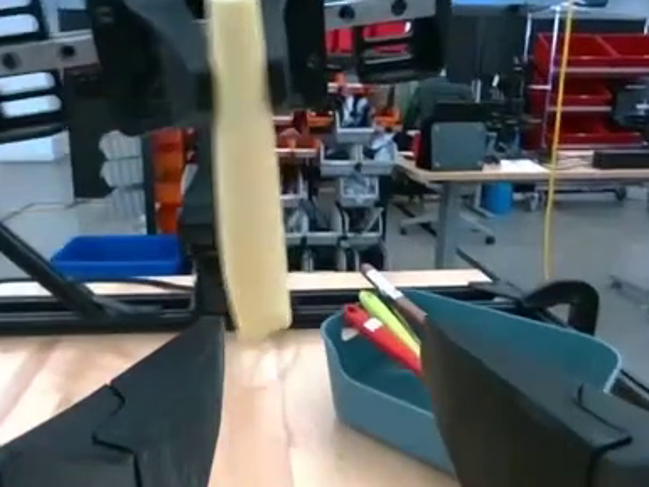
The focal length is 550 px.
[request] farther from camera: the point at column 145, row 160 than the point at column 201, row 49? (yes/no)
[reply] yes
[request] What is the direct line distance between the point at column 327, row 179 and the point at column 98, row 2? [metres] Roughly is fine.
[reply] around 2.2 meters
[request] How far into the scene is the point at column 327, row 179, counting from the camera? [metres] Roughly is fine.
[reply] around 2.3 meters
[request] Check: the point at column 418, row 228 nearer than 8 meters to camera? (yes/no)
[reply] yes
